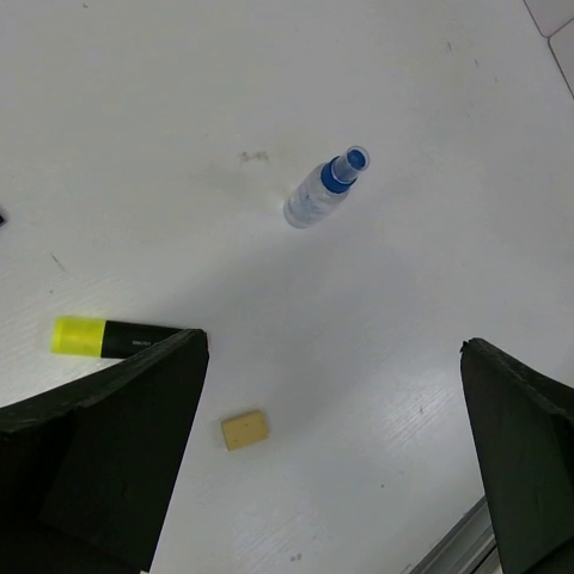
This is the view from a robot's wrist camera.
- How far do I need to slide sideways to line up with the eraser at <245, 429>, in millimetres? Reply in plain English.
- Measured sideways from the fingers, the position of the eraser at <245, 429> is 77 millimetres to the left.
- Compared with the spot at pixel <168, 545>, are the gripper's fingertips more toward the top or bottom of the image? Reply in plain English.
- The gripper's fingertips are nearer the top of the image than the spot at pixel <168, 545>.
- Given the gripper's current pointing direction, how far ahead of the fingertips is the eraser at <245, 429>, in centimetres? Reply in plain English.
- The forward distance from the fingertips along the gripper's pointing direction to the eraser at <245, 429> is 6.7 centimetres.
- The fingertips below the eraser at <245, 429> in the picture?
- No.
